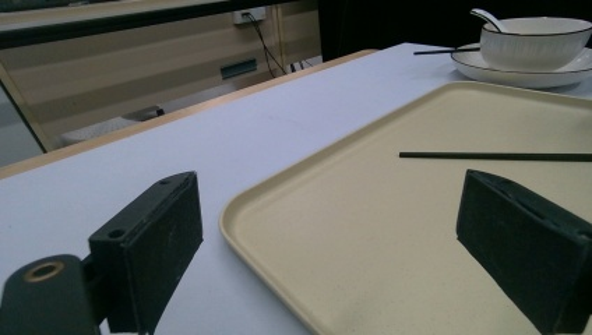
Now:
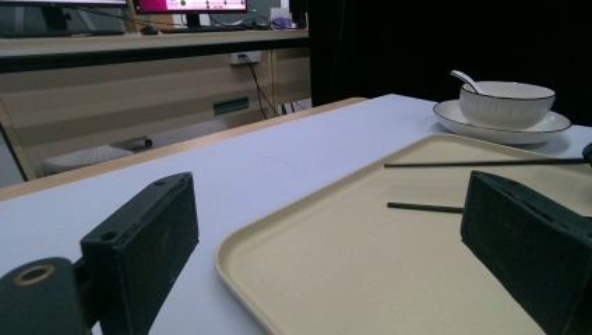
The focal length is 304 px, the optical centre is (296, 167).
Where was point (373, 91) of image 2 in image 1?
[386, 42]
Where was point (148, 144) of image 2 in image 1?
[160, 114]
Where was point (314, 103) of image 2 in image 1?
[324, 60]
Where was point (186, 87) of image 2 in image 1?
[191, 52]
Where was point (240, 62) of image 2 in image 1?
[244, 21]
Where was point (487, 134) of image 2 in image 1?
[511, 78]
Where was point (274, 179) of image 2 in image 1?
[280, 139]
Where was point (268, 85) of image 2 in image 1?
[275, 45]
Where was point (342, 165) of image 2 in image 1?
[352, 121]
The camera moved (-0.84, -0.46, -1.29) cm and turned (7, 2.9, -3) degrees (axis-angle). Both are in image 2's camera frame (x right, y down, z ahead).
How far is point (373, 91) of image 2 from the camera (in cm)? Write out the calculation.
Match in image 1: (386, 42)
Lens distortion: small
Without the rotation = (386, 42) rotated by (-7, -2.9, 3) degrees = (371, 89)
Parallax in x = 371 − 373 = -2 px, too small to triangulate
Estimated depth ≈ 119.0 cm
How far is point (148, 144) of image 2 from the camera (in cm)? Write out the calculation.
Match in image 1: (160, 114)
Lens distortion: small
Without the rotation = (160, 114) rotated by (-7, -2.9, 3) degrees = (145, 143)
Parallax in x = 145 − 148 = -3 px, too small to triangulate
Estimated depth ≈ 137.3 cm
